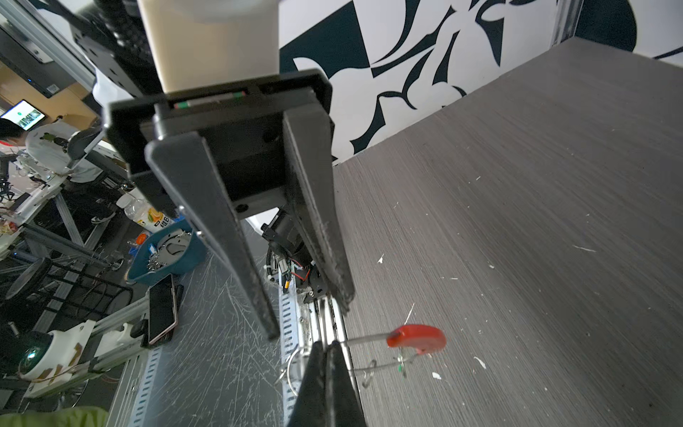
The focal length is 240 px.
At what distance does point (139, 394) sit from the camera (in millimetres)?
528

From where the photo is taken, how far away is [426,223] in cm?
46.7

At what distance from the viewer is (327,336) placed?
16.75 inches

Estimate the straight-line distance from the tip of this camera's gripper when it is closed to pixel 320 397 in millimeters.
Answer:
28

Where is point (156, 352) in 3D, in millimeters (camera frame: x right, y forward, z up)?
(-409, 579, -308)

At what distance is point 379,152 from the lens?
2.100 ft

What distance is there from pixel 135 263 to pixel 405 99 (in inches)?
36.45

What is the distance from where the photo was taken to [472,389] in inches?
12.16

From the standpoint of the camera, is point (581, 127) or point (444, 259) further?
point (581, 127)

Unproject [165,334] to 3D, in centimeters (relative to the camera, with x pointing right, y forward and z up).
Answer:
(-38.5, 57.5, -26.6)

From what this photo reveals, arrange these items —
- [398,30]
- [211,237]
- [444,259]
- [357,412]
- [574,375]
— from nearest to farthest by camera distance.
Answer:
[357,412] → [211,237] → [574,375] → [444,259] → [398,30]

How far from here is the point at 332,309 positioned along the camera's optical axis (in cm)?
45.1

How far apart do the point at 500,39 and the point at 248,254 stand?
82.6cm

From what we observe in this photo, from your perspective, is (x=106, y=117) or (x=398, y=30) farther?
(x=398, y=30)

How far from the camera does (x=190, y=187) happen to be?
9.0 cm

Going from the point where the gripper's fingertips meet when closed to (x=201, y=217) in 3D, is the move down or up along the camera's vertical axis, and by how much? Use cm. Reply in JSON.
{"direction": "up", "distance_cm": 5.0}

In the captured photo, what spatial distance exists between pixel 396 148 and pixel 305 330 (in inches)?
18.13

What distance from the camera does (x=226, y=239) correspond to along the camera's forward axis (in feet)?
0.289

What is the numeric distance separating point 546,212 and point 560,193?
4.3 cm

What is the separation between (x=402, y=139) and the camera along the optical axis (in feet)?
2.064

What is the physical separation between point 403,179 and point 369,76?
0.272 m

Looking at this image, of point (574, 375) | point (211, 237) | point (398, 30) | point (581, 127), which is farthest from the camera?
point (398, 30)

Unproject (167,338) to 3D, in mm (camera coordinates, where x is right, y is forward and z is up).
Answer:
(-384, 579, -277)

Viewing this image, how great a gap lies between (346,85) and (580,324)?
609 millimetres

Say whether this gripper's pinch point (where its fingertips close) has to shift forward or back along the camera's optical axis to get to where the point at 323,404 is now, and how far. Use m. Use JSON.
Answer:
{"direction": "back", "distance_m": 0.030}

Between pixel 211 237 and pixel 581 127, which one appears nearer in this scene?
pixel 211 237

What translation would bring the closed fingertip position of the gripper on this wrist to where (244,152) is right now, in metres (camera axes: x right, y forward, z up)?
(-0.038, 0.019, 0.079)
